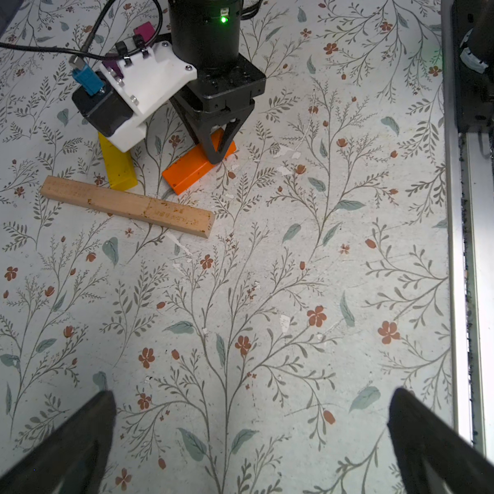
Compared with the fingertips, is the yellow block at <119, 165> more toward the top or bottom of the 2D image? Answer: top
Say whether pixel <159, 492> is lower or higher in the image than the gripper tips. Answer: lower
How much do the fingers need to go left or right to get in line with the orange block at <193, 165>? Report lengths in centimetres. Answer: 6.5 centimetres to the left
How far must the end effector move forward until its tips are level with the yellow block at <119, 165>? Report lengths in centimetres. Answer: 27.4 centimetres
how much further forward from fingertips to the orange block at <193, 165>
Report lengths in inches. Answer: 10.4 inches
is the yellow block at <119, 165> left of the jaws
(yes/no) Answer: yes
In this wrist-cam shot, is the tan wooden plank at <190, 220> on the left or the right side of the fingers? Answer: left
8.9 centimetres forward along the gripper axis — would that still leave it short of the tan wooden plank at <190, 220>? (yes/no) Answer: yes
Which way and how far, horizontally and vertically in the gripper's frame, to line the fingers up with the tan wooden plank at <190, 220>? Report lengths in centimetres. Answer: 6.3 centimetres to the left, 2.3 centimetres down
